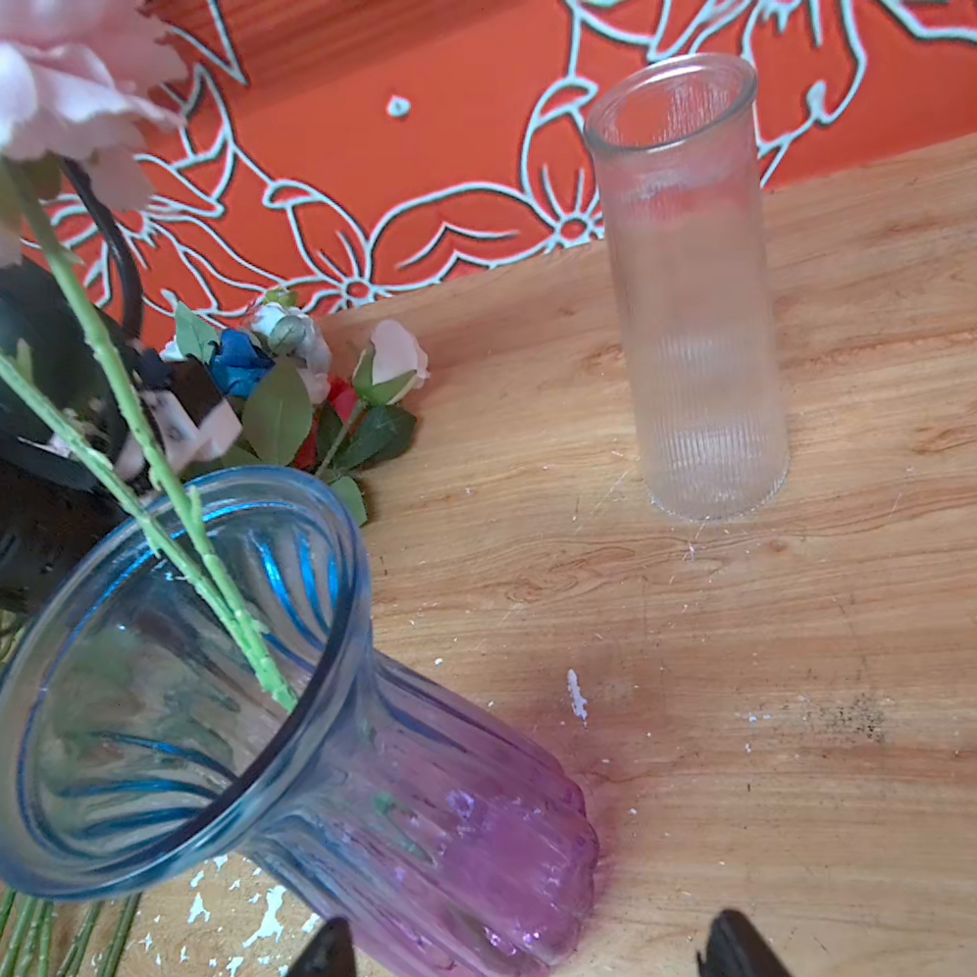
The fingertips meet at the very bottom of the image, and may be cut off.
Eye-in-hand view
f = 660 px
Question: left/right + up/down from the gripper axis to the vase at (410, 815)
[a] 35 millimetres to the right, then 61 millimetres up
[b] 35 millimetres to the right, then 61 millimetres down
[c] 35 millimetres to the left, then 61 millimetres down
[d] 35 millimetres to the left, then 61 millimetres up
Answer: c

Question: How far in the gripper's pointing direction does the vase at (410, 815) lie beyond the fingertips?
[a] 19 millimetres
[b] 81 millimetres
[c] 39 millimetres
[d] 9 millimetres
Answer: b

